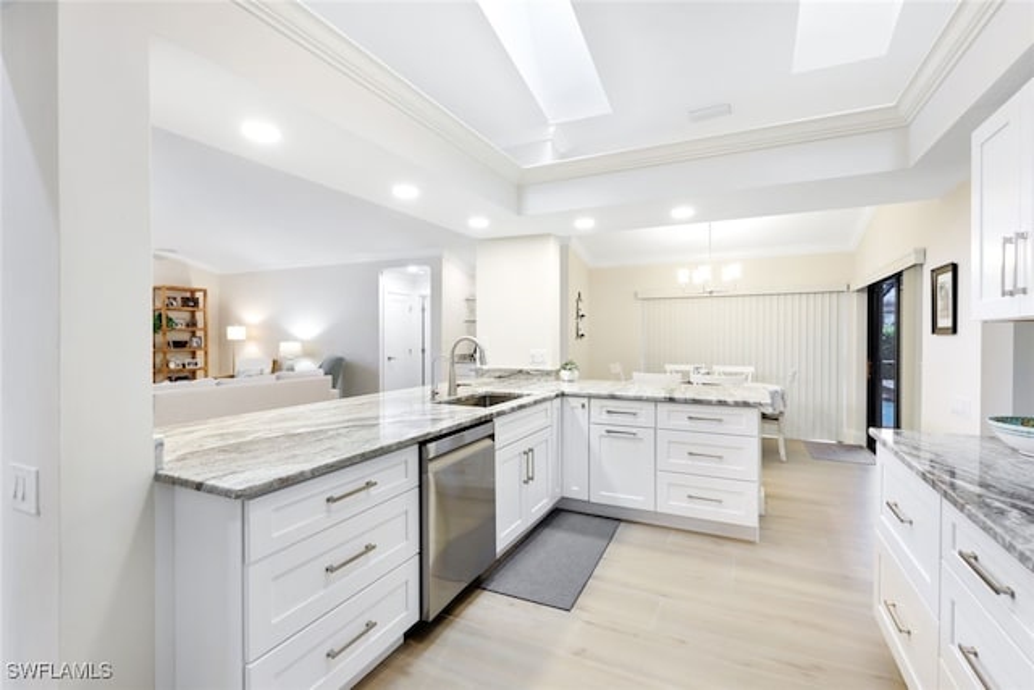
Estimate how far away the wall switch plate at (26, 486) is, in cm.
118.9
